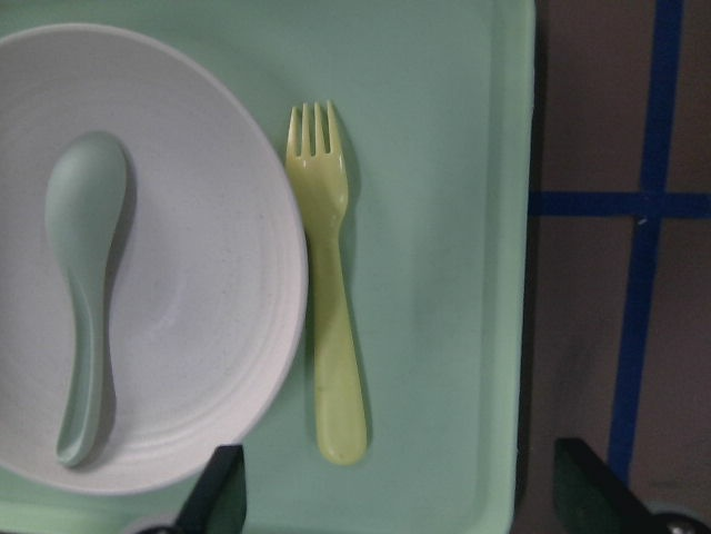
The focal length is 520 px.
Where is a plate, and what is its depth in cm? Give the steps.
Position in the image: (208, 260)
Endpoints: (153, 40), (153, 488)
Span in pixels = 488 - 40 = 448 px
True span ≈ 18.5 cm
Depth = focal length · true span / span in pixels = 520 · 18.5 / 448 = 21.5 cm
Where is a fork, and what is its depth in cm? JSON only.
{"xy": [317, 172], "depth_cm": 21.2}
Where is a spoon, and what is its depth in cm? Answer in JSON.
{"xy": [87, 180], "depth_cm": 21.7}
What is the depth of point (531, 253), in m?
0.212
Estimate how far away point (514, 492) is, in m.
0.225
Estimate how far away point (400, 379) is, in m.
0.225
